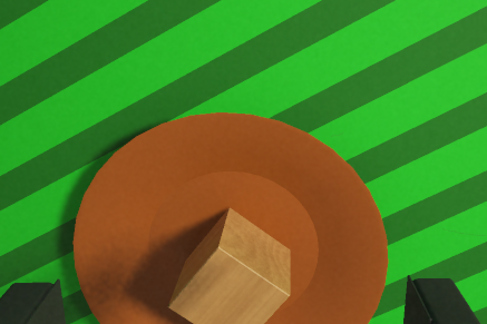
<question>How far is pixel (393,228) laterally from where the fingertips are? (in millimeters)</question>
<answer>right 94 mm</answer>
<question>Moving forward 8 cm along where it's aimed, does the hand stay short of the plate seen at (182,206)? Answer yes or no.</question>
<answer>yes</answer>
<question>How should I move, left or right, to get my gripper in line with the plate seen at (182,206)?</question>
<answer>left</answer>
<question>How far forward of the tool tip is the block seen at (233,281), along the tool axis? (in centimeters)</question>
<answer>approximately 10.5 cm</answer>
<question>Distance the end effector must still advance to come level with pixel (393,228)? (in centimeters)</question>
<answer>approximately 15.4 cm</answer>
